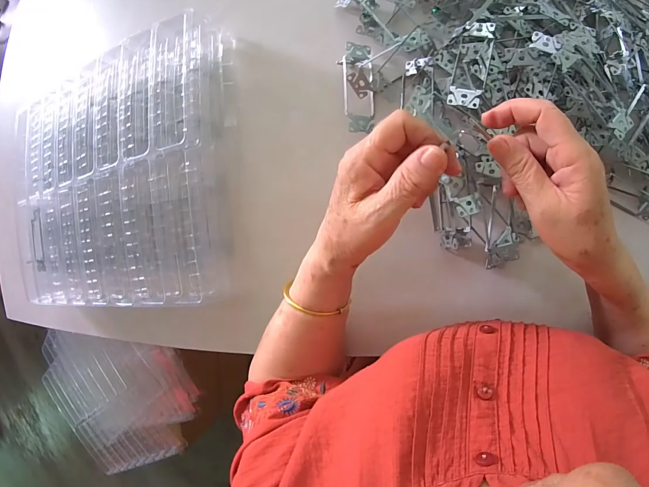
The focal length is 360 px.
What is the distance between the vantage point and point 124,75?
14.75 inches

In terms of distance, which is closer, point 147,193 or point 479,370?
point 479,370

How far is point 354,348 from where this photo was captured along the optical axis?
1.345 ft

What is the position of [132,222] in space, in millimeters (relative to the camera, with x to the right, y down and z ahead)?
(-240, -25, 400)

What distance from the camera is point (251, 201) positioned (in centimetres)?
42.6

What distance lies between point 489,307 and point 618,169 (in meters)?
0.231

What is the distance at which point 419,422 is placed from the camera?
0.720ft

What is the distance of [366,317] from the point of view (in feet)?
1.325

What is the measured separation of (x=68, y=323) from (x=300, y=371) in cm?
50.4

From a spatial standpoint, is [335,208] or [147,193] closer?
[335,208]

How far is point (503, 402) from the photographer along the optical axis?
0.224 m

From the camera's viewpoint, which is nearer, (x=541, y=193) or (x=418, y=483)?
(x=418, y=483)

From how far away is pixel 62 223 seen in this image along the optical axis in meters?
0.439

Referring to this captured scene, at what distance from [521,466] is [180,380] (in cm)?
73.0

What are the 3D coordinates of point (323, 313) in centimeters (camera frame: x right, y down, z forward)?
(-0.1, 6.5, 32.9)

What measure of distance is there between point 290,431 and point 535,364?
0.669 ft

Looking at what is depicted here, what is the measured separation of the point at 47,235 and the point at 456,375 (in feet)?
1.962

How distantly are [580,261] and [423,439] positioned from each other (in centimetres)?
16.7

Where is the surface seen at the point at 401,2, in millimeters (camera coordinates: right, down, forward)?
(80, -271, 327)

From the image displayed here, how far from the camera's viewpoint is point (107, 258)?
16.43 inches

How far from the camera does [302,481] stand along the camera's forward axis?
0.697 feet
